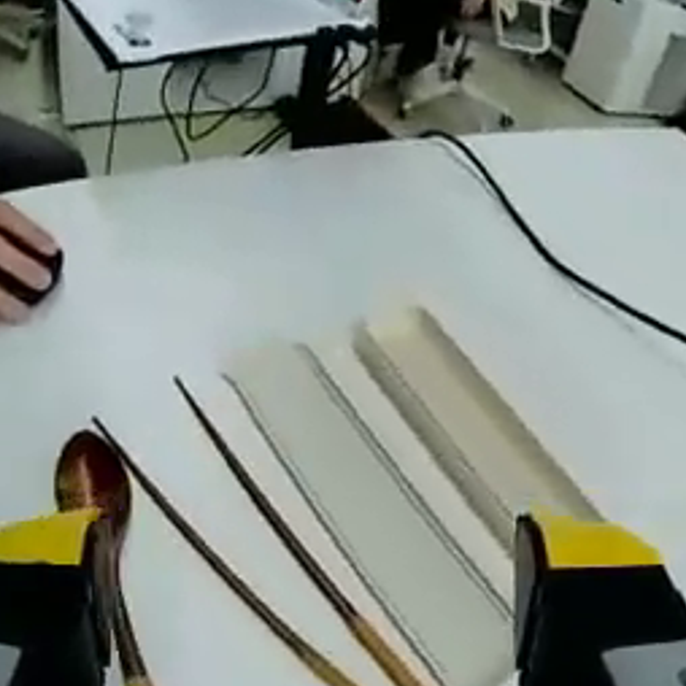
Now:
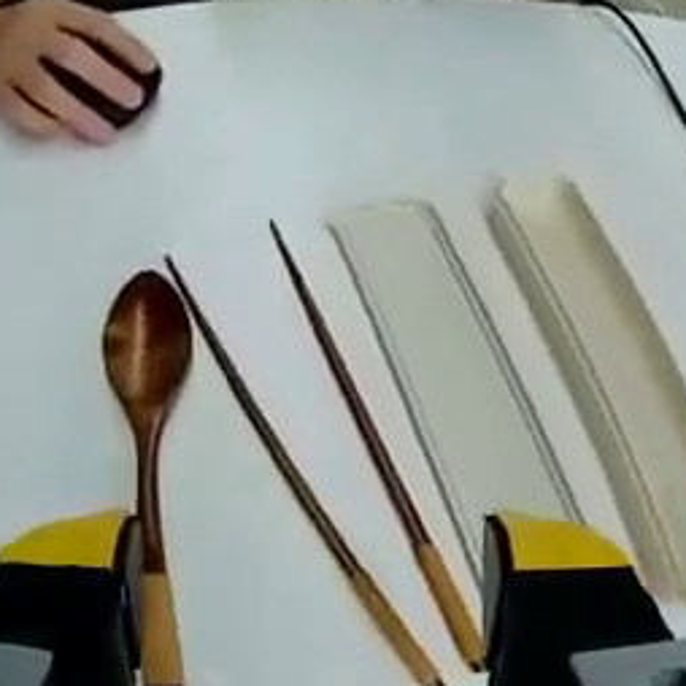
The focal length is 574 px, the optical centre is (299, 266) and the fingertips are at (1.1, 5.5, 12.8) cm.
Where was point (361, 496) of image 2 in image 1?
[294, 590]
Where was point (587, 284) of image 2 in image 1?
[449, 389]
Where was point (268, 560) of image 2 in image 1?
[228, 652]
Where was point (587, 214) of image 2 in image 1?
[439, 332]
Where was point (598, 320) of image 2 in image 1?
[463, 416]
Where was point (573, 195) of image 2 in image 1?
[426, 318]
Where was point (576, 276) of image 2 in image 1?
[438, 384]
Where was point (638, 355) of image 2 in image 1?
[504, 438]
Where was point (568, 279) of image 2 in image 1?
[431, 388]
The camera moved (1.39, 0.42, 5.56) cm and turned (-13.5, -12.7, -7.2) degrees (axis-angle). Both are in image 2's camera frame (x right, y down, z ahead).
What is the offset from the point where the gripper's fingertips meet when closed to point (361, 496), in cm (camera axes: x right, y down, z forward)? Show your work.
Match in image 1: (294, 590)
Lens distortion: too large to triangulate
Estimated depth ≈ 22.1 cm
Right of the camera ≈ 2.5 cm
Down from the camera ≈ 9.4 cm
Offset = (right, down, depth) - fingertips = (2.5, 9.4, 22.1) - (1.1, 5.5, 12.8) = (1.4, 3.9, 9.3) cm
Between the fingers? no
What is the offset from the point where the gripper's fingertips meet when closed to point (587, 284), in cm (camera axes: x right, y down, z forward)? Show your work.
Match in image 1: (449, 389)
Lens distortion: too large to triangulate
Estimated depth ≈ 27.1 cm
Right of the camera ≈ 14.9 cm
Down from the camera ≈ 0.9 cm
Offset = (right, down, depth) - fingertips = (14.9, 0.9, 27.1) - (1.1, 5.5, 12.8) = (13.8, -4.6, 14.3) cm
Between the fingers? no
